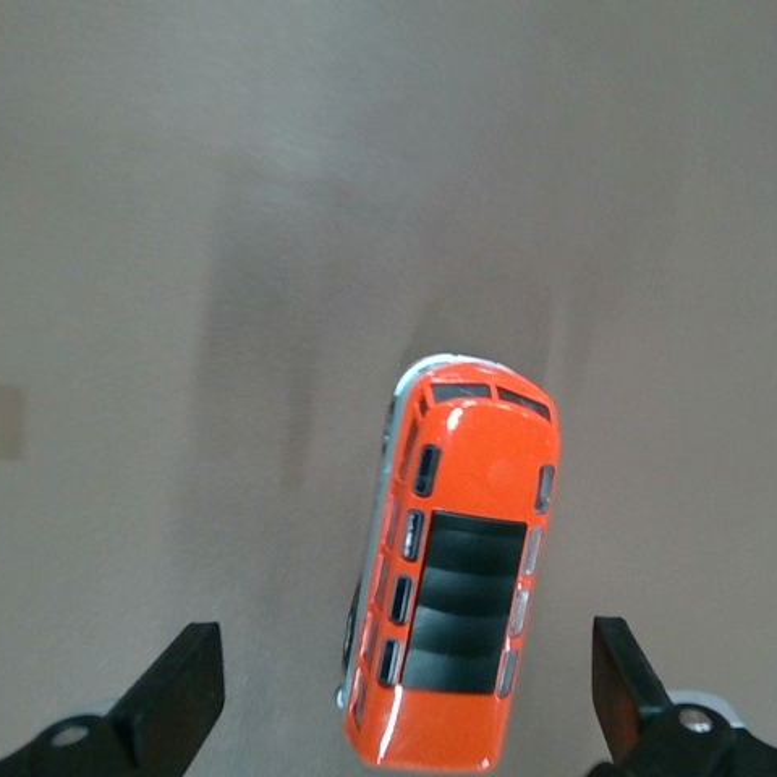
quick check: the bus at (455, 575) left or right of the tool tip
right
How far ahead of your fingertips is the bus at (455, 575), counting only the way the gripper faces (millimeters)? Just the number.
6
